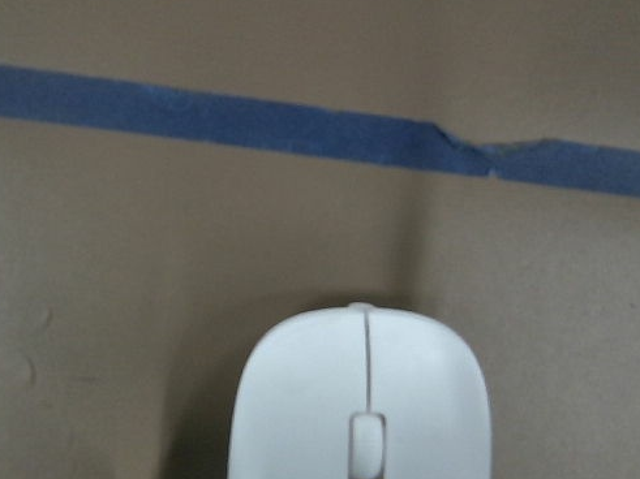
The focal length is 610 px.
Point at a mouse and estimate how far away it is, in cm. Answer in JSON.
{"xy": [359, 465], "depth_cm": 12.6}
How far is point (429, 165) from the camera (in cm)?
13.1
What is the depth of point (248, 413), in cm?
12.5
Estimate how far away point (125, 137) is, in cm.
12.5
